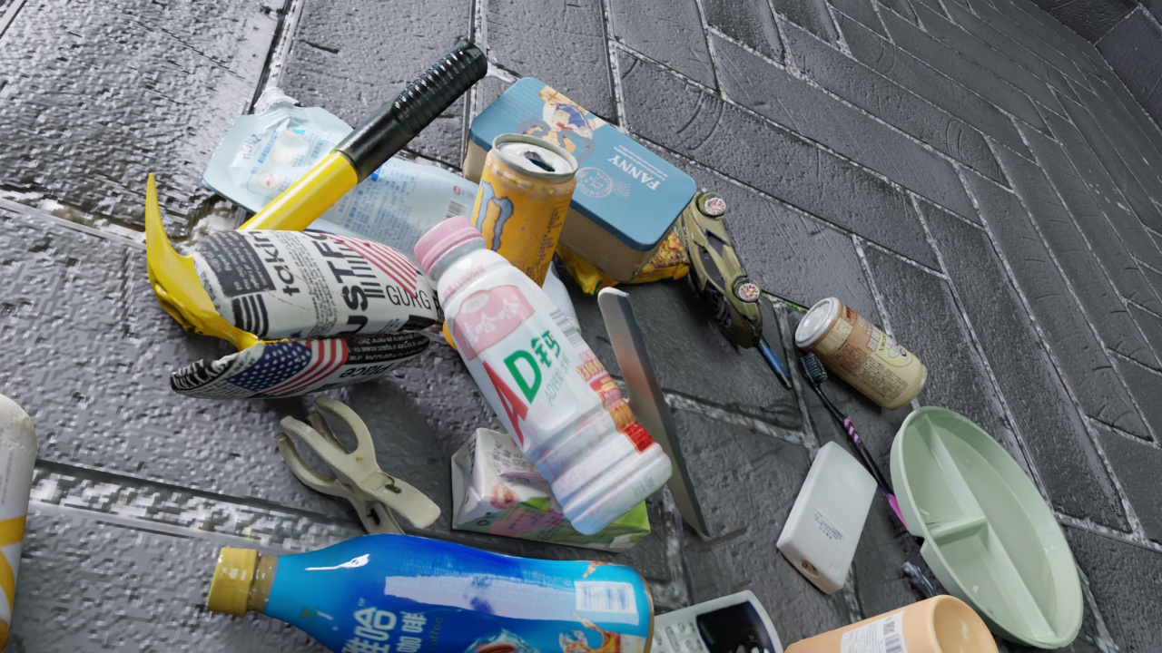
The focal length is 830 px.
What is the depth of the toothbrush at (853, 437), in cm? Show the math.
Edge pixels: (807, 352), (905, 529)
Actual size across the line of sight ≈ 18.2 cm
Size in the image = √((905 − 807)² + (529 − 352)²) = 202 px
Depth = focal length × actual size ÷ size in the image = 830 × 18.2 ÷ 202 = 74.8 cm
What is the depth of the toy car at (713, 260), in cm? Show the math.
Edge pixels: (693, 196), (753, 346)
Actual size across the line of sight ≈ 14.4 cm
Size in the image = √((753 − 693)² + (346 − 196)²) = 162 px
Depth = focal length × actual size ÷ size in the image = 830 × 14.4 ÷ 162 = 73.8 cm
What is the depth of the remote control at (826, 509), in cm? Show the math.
Edge pixels: (857, 459), (804, 576)
Actual size across the line of sight ≈ 10.3 cm
Size in the image = √((857 − 804)² + (576 − 459)²) = 128 px
Depth = focal length × actual size ÷ size in the image = 830 × 10.3 ÷ 128 = 66.8 cm
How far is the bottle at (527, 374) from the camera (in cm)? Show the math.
Edge pixels: (433, 229), (631, 508)
Actual size across the line of sight ≈ 20.0 cm
Size in the image = √((631 − 433)² + (508 − 229)²) = 342 px
Depth = focal length × actual size ÷ size in the image = 830 × 20.0 ÷ 342 = 48.5 cm
